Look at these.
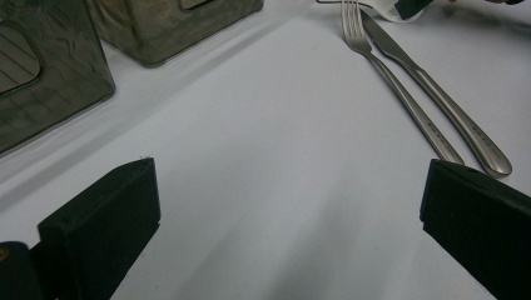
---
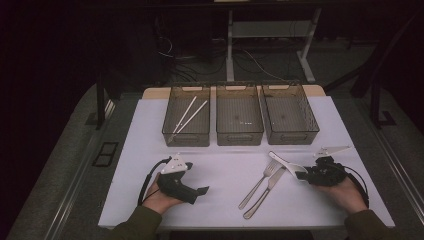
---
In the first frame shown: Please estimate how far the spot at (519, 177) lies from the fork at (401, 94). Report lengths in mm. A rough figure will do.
93
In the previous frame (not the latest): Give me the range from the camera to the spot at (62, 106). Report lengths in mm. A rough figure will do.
156
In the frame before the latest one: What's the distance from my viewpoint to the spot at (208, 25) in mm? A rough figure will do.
224
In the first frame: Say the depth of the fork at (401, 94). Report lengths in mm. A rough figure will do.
212
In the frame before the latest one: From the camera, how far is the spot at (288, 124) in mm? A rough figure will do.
184
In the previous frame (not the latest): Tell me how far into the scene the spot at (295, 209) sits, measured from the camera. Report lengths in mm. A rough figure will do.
146
